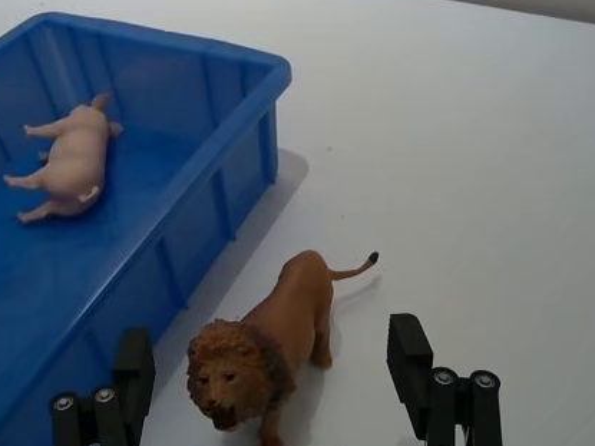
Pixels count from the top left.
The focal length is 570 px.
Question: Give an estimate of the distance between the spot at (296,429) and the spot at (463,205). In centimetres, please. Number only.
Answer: 15.2

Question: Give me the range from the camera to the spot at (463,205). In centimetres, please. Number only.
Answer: 31.1

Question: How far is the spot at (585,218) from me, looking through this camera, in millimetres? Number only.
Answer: 301

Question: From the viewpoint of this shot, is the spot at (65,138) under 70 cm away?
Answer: yep

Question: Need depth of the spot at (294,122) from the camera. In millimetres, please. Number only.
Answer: 367

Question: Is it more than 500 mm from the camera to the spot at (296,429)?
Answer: nope

